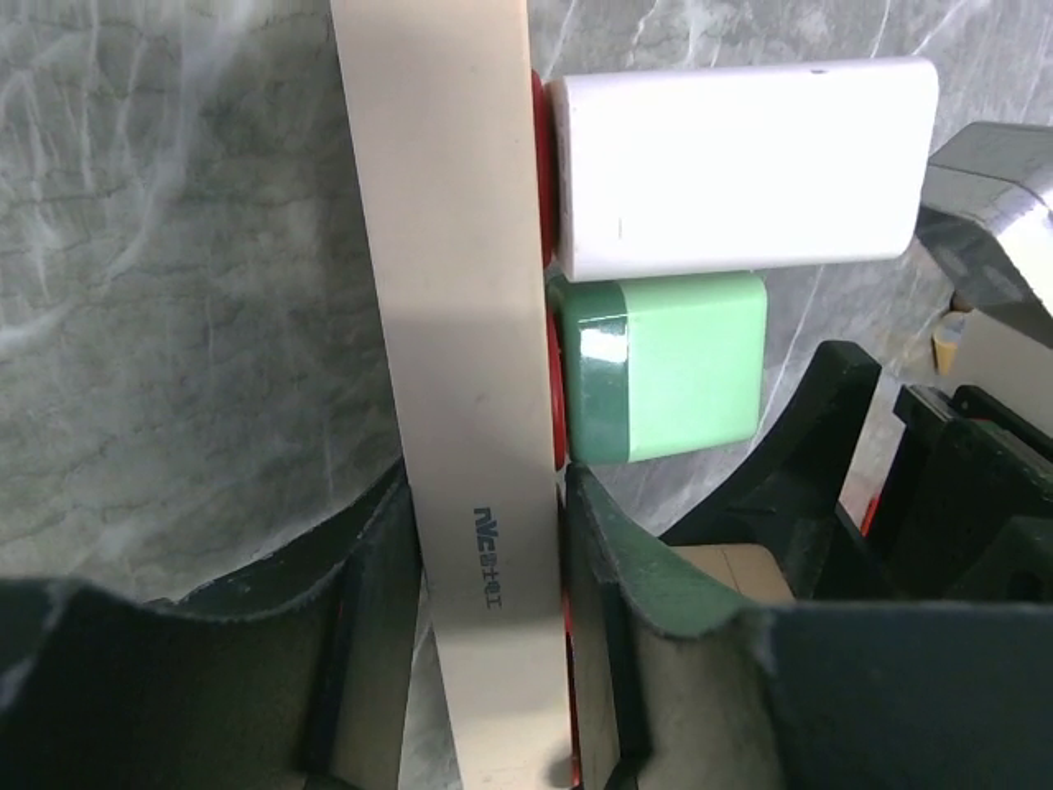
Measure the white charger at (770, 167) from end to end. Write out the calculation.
Actual span ~ 6.4 cm
Opposite edges: (561, 179), (927, 159)
Apparent span = sqrt((927 - 561)**2 + (179 - 159)**2) = 367 px
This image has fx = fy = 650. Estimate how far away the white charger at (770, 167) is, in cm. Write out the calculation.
Distance from the camera = focal length * actual span / apparent span = 650 * 6.4 / 367 = 11.3 cm
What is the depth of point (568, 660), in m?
0.154
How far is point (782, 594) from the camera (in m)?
0.167
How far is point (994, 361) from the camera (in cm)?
15.6
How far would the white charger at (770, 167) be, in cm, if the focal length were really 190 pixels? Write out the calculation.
Distance from the camera = focal length * actual span / apparent span = 190 * 6.4 / 367 = 3.3 cm
